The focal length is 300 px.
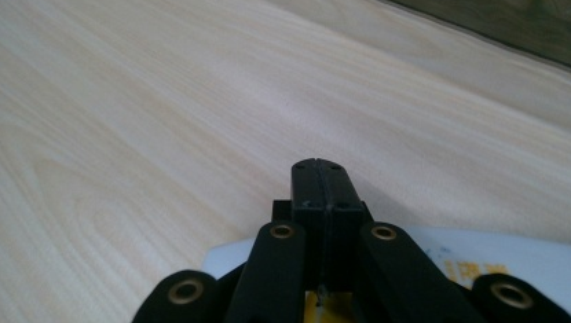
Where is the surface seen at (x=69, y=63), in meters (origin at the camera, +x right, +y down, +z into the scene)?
(-0.137, -0.062, 0.189)

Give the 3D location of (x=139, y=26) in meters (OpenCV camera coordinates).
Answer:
(-0.095, -0.088, 0.193)

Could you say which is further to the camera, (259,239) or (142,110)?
(142,110)

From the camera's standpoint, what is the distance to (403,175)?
0.133 meters

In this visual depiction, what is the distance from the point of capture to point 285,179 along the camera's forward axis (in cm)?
13.9

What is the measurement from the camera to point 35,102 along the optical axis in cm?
18.0

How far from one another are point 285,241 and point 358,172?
0.077 m

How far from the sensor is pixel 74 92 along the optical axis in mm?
178

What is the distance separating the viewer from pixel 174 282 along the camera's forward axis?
58 millimetres

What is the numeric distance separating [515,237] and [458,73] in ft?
0.280

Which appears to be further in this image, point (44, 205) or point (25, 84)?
point (25, 84)

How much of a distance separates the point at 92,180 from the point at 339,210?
0.448 feet

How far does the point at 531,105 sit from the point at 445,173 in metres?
0.055

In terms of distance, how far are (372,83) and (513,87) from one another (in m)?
0.066

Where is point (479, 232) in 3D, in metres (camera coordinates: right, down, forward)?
(0.063, 0.023, 0.097)

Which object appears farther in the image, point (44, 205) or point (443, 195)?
point (44, 205)

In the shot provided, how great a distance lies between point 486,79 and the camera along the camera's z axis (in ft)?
0.478

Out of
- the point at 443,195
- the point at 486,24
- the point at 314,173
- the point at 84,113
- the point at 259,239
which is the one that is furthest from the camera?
the point at 84,113

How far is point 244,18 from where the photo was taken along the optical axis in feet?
0.603

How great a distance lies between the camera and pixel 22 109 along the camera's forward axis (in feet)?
0.586

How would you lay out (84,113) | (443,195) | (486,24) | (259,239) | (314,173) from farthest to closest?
(84,113)
(486,24)
(443,195)
(314,173)
(259,239)

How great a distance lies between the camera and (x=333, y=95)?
0.504 ft

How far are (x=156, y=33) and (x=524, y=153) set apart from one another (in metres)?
0.211
